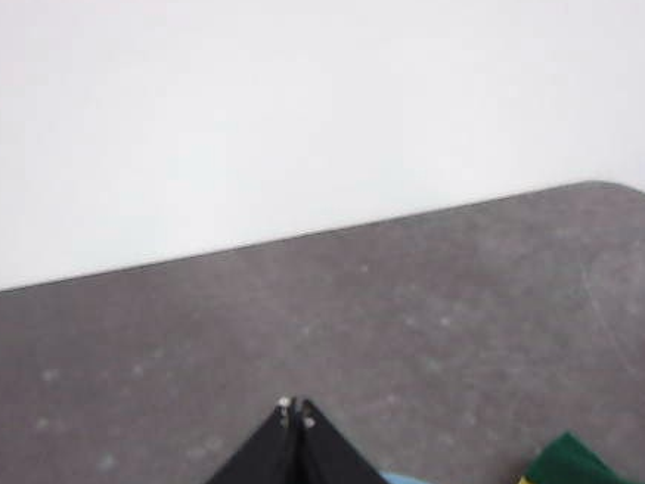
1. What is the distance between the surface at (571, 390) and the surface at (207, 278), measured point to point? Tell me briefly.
Looks like 43.7 cm.
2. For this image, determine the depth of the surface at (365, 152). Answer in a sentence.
I'd say 96.6 cm.
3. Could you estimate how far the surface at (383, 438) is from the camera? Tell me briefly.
Somewhere near 57.1 cm.
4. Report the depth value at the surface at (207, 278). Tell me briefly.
Looks like 83.4 cm.
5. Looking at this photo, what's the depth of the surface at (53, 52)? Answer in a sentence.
It's about 71.8 cm away.
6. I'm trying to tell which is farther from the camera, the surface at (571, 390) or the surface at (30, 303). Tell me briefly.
Probably the surface at (30, 303).
